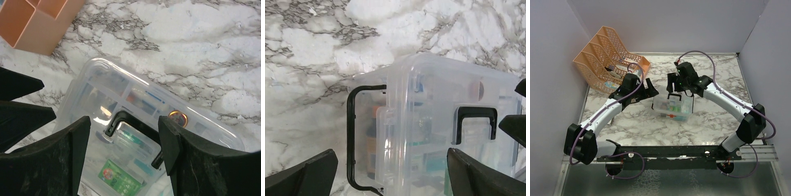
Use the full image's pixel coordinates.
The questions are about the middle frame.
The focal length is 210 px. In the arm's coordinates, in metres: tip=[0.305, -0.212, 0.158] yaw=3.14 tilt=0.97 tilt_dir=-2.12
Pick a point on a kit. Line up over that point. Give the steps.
Kit: at (441, 156)
Going straight down, the gripper lands at: (349, 140)
Error right in the picture ≈ 0.073 m
Error up in the picture ≈ -0.017 m
Picture right, in the arm's axes = (cos(yaw), sin(yaw)) = (cos(3.14), sin(3.14)) = (-1.000, 0.002)
Picture up, in the arm's axes = (-sin(yaw), cos(yaw)) = (-0.002, -1.000)
Move = error right × picture right + error up × picture up = 0.073 × (-1.000, 0.002) + (-0.017) × (-0.002, -1.000) = (-0.073, 0.017) m
New position = tip + move = (0.305, -0.212) + (-0.073, 0.017) = (0.232, -0.195) m
Distance to move = √((-0.073)² + 0.017²) = 0.075 m
Lined up before the move (within 0.02 m)? 0.075 ≥ 0.02, so no
